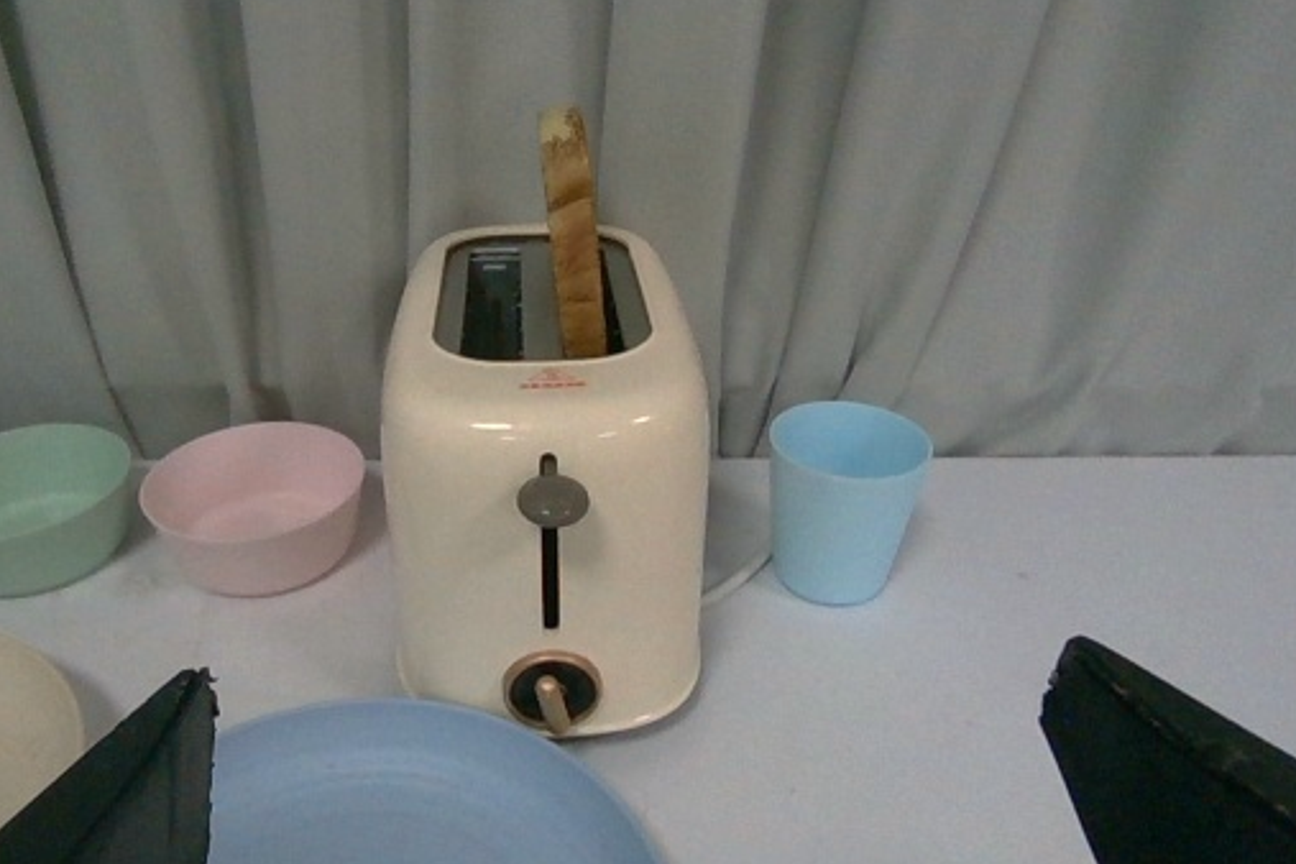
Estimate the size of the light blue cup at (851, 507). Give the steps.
Real size ≈ 10.2 cm
Opposite edges: (851, 402), (851, 604)
Size in pixels = 604 − 402 = 202 px
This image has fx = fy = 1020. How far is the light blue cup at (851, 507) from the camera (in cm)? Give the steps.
Distance = focal length × real size / size in pixels = 1020 × 10.2 / 202 = 51.5 cm
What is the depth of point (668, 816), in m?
0.402
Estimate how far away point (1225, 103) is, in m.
0.485
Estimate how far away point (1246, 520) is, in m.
0.566
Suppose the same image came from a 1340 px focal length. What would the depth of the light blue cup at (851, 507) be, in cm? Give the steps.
Distance = focal length × real size / size in pixels = 1340 × 10.2 / 202 = 67.7 cm
